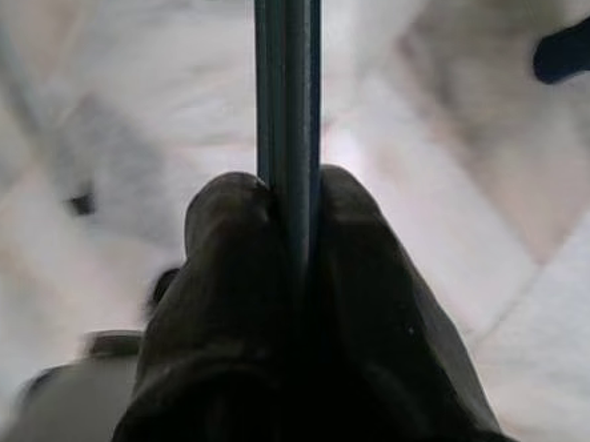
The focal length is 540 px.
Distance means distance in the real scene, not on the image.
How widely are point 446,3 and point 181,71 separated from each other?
32.6cm

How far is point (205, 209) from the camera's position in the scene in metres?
0.077

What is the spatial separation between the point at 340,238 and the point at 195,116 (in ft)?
1.912

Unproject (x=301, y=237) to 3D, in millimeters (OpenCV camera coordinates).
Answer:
(1, 2, 72)

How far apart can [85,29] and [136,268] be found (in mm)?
277

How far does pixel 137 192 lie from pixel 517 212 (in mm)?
462

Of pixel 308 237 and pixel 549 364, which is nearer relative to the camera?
pixel 308 237

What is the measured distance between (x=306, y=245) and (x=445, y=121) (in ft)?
2.084

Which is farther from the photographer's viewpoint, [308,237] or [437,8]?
[437,8]

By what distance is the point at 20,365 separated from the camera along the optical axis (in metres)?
0.602

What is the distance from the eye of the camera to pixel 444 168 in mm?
669

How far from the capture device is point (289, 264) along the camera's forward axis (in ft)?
0.227

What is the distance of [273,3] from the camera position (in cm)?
7.3

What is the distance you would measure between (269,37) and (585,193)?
0.723 metres

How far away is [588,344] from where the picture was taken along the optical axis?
27.67 inches

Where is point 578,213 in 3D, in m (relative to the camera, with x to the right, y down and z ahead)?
(0.355, -0.008, 0.698)

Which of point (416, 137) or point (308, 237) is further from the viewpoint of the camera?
point (416, 137)

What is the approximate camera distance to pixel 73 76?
0.608m

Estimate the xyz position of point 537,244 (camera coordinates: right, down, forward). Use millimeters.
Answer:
(301, 30, 689)

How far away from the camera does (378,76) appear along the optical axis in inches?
25.88

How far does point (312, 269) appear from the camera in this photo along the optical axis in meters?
0.071
